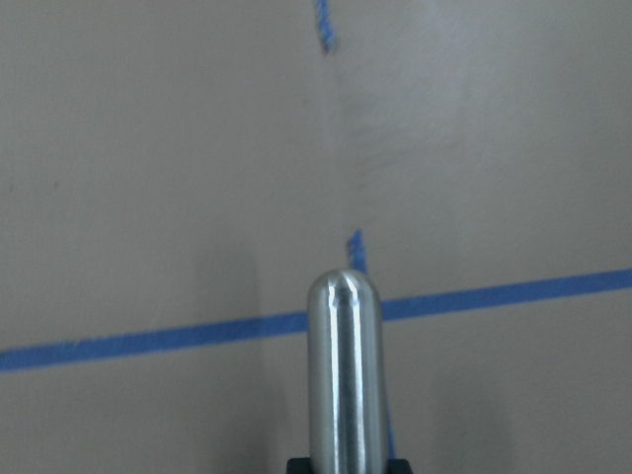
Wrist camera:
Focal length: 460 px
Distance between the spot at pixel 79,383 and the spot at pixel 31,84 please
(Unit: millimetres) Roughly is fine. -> 157mm.
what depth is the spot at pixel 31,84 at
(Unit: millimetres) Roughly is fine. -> 241mm.
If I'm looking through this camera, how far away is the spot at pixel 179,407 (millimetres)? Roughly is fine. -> 203mm.
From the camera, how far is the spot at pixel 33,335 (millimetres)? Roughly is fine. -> 207mm.
